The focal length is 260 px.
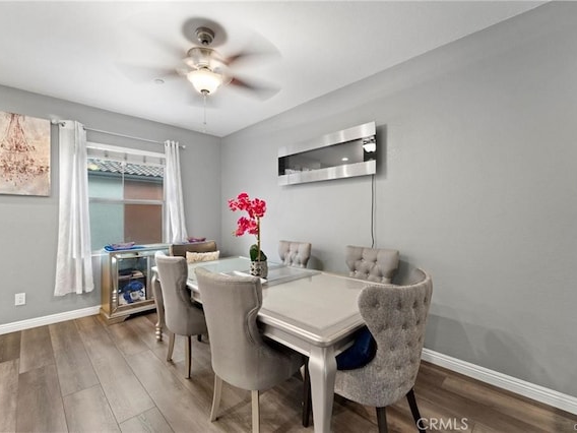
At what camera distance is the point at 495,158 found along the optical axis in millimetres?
2018

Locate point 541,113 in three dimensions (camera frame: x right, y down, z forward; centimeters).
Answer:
(174, -71, 185)

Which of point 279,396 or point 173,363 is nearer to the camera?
point 279,396

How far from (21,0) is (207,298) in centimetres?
228

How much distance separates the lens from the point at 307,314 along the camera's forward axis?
136cm

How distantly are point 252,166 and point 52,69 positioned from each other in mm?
2467

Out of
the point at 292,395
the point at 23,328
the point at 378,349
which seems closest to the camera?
the point at 378,349

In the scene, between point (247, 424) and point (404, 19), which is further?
point (404, 19)

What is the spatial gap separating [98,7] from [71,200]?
2.26 m

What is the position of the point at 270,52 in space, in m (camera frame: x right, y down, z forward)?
(-0.16, -1.42, 2.23)

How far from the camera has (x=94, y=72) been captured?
98.0 inches

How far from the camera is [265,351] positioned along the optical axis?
1.34 m

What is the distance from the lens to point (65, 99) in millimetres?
3049

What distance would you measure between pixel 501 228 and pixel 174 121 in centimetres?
408

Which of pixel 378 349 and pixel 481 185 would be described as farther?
pixel 481 185

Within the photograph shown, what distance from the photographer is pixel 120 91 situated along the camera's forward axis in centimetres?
288

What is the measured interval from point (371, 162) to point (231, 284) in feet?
6.37

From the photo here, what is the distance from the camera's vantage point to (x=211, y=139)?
457 cm

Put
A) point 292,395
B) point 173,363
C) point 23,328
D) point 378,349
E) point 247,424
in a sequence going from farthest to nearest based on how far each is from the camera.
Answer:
point 23,328 > point 173,363 > point 292,395 > point 247,424 > point 378,349

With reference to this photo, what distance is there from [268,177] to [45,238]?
9.33 feet

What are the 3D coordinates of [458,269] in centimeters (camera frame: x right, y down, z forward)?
(139, 44, 218)

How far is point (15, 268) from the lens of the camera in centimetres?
277

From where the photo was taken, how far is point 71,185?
3.06 m
